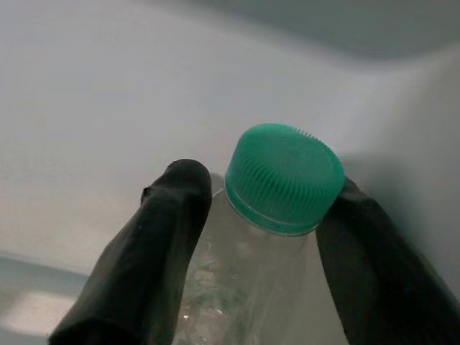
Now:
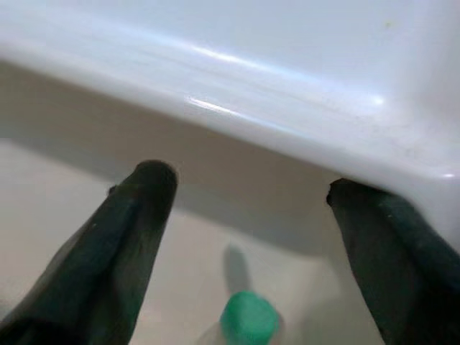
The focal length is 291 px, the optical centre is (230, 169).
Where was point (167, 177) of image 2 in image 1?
on the gripper
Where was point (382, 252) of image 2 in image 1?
on the gripper
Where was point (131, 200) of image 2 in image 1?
on the gripper
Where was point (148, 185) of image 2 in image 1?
on the gripper
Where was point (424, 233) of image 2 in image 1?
on the gripper
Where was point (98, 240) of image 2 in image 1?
on the gripper
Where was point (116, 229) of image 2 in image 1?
on the gripper
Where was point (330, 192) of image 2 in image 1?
on the gripper
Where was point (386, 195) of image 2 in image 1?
on the gripper
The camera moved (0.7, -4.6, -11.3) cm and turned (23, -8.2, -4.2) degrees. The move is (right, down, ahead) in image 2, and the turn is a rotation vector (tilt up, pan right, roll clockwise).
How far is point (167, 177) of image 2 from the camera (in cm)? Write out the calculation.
Same point in image 1: it moves with the camera, so can't triangulate
Depth by eye ≈ 9.3 cm
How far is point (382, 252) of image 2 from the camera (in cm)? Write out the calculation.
Same point in image 1: it moves with the camera, so can't triangulate
Depth by eye ≈ 6.9 cm
